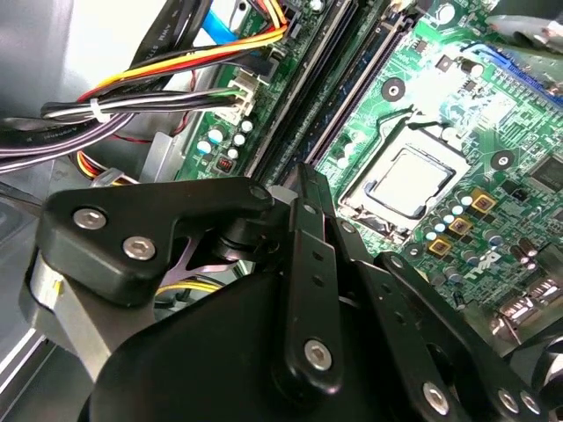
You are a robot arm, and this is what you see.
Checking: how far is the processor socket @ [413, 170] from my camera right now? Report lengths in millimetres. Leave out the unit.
194

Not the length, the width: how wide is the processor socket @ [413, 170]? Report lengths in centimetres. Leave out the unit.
6.7

